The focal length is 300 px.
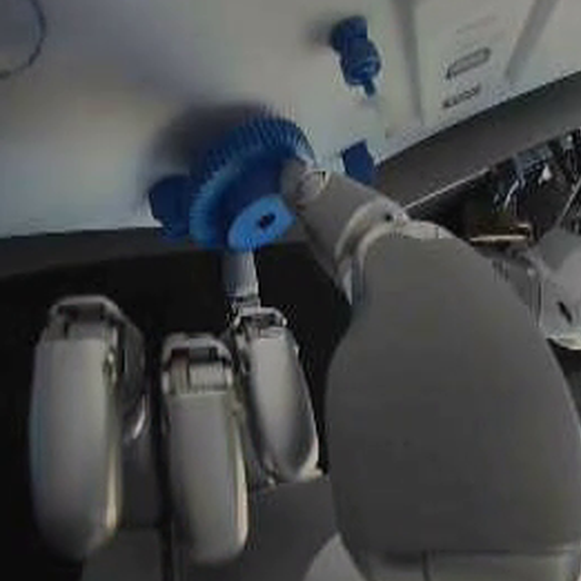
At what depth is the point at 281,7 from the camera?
0.237 feet

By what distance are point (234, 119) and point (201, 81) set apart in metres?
0.029

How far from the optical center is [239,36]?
0.077m

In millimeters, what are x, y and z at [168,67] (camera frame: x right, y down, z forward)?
(-37, -52, 77)

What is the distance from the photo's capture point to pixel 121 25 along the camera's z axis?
5.6cm

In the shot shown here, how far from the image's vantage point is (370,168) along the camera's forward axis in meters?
0.188

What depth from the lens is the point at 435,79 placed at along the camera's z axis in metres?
0.121

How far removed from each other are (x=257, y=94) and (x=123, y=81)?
5.1 centimetres

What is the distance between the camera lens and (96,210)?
0.126 meters

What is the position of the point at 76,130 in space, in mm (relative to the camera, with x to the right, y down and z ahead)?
(-69, -41, 78)

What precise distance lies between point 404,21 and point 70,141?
11.7 centimetres

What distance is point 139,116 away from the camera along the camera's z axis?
0.090 metres

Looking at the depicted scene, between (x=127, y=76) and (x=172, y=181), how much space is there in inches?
2.45

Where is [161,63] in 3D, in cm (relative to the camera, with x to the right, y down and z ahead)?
(-3.8, -5.2, 7.4)

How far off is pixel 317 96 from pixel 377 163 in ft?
0.460

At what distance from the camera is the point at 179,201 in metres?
0.133

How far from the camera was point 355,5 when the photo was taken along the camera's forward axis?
78 mm

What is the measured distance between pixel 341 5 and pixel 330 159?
0.405ft
